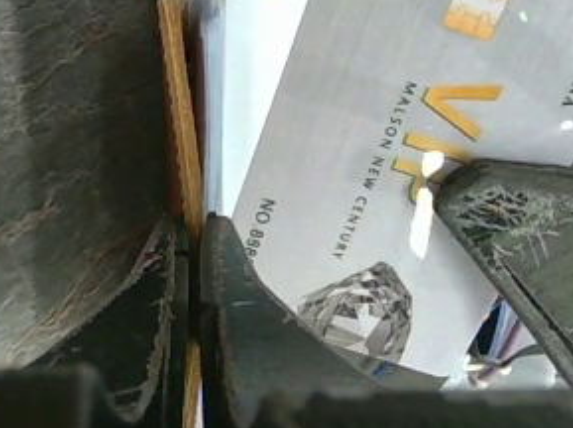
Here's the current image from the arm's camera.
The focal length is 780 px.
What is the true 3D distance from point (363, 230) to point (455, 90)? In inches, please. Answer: 1.3 in
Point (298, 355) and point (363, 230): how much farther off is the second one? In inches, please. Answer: 2.5 in
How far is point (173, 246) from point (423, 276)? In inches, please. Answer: 2.1 in
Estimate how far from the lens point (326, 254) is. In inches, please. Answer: 6.1 in
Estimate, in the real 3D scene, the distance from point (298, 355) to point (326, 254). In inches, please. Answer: 2.7 in
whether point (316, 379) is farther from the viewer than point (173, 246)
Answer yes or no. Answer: no
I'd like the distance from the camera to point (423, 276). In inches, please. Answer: 6.1 in
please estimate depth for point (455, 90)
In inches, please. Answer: 5.4 in
